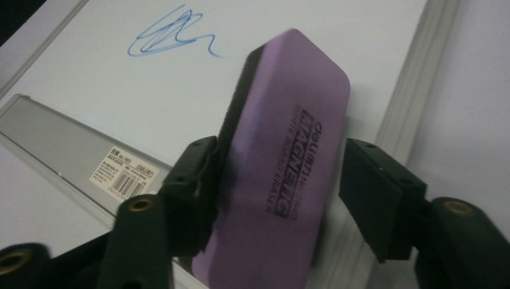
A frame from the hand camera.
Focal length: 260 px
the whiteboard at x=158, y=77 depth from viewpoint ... 9 inches
